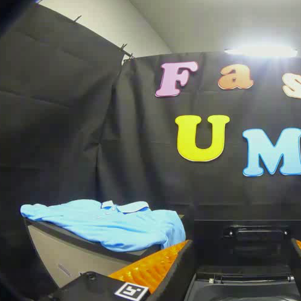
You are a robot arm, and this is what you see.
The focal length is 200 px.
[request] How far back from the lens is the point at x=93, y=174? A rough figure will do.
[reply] 1.17 meters
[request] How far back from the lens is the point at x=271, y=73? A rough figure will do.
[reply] 1.04 meters
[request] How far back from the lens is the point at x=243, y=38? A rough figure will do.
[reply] 1.97 meters
